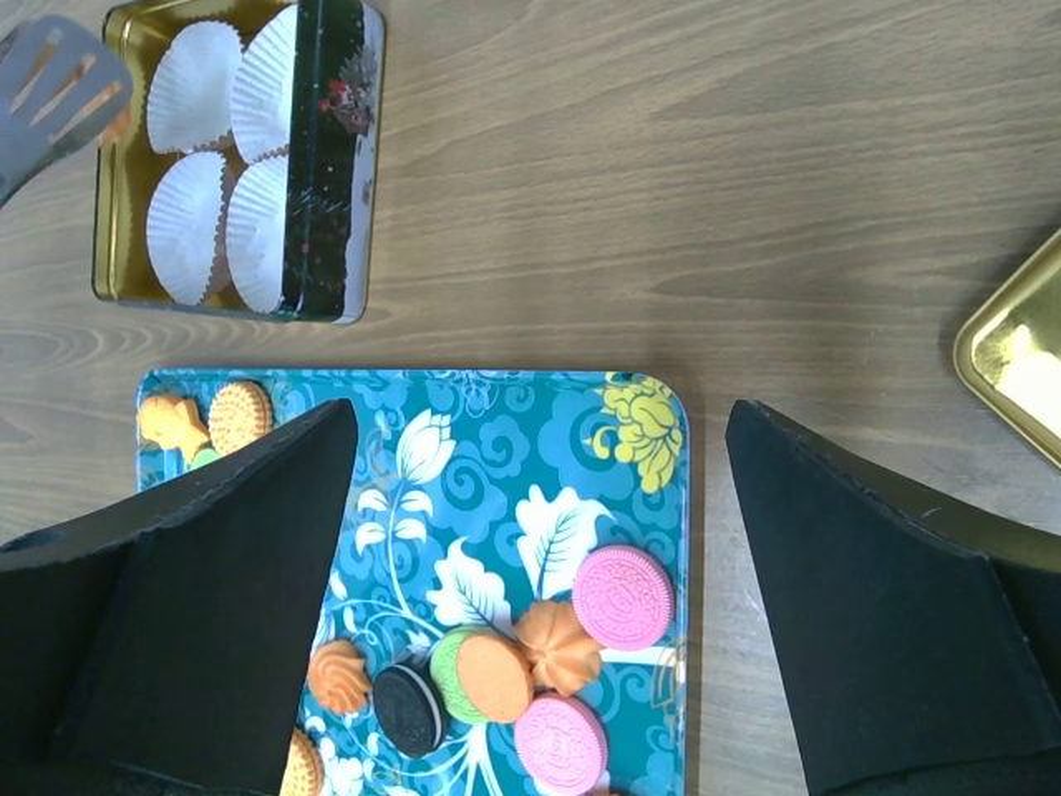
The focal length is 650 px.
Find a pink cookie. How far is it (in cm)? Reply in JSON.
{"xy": [624, 596], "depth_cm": 27.4}
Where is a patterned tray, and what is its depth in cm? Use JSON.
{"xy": [494, 476], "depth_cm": 31.2}
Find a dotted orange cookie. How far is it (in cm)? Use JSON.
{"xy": [241, 410], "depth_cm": 38.2}
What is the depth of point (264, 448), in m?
0.112
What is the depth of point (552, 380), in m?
0.286
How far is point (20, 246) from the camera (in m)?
0.538
